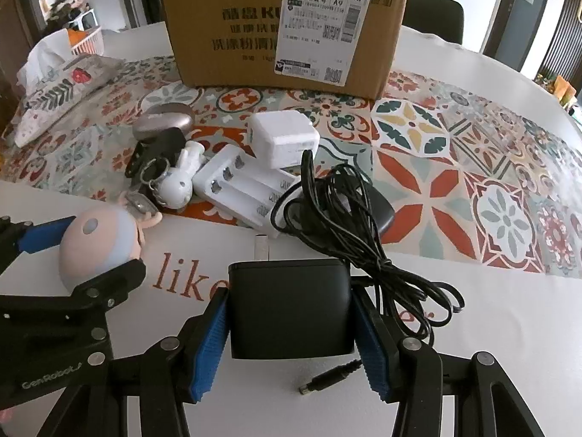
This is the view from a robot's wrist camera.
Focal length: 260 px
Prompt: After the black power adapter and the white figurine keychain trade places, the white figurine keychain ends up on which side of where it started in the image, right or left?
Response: right

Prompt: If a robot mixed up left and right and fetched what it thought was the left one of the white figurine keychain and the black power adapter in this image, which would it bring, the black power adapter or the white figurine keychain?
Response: the black power adapter

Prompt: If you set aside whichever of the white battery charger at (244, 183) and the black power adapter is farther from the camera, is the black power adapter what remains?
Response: yes

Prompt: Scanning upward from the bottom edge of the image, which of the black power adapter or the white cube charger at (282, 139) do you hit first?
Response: the black power adapter

